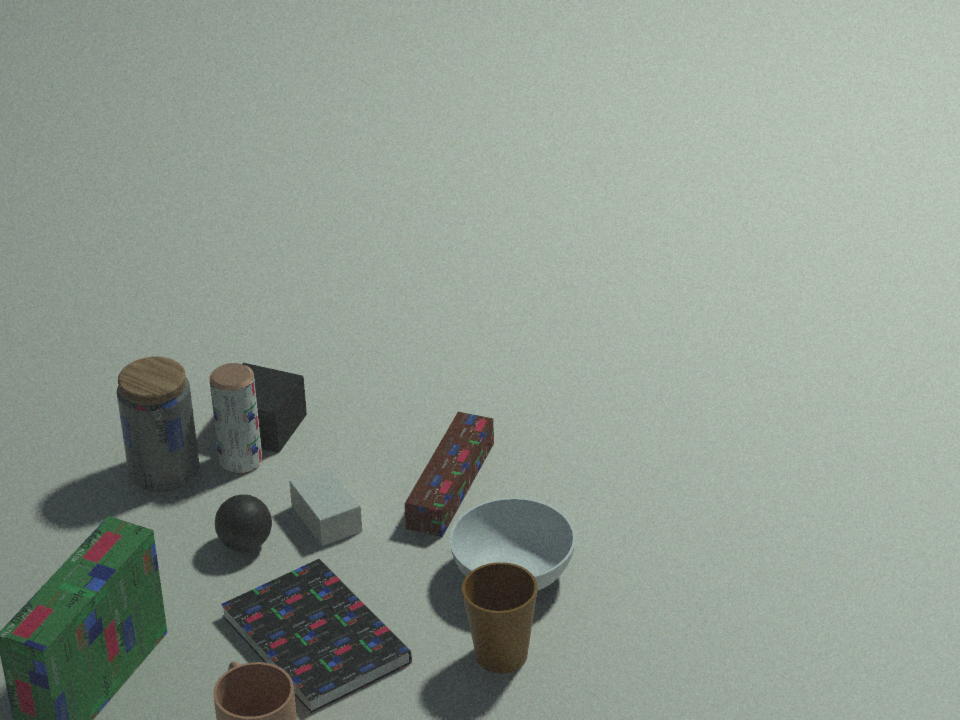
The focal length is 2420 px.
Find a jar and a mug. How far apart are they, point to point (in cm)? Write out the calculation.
Jar: at (157, 423), depth ≈ 284.5 cm
Mug: at (254, 693), depth ≈ 255.3 cm
Offset across the image ≈ 31.2 cm
Depth offset = 284.5 - 255.3 = 29.2 cm
Distance = √(offset across the image² + depth offset²) = √(31.2² + 29.2²) = 42.7 cm
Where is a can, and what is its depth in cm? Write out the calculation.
Pixel: (236, 417)
Edge pixels: (230, 363), (242, 472)
Size in pixels = √((242 - 230)² + (472 - 363)²) = 110 px
Real size ≈ 14.0 cm
Distance = focal length · real size / size in pixels = 2420 · 14.0 / 110 = 308.0 cm
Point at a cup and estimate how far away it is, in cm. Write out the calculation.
Pixel: (500, 614)
Edge pixels: (499, 562), (499, 672)
Size in pixels = 672 - 562 = 110 px
Real size ≈ 12.0 cm
Distance = focal length · real size / size in pixels = 2420 · 12.0 / 110 = 264.0 cm
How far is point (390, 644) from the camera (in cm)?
266.1
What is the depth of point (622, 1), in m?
3.878
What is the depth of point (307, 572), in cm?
276.1
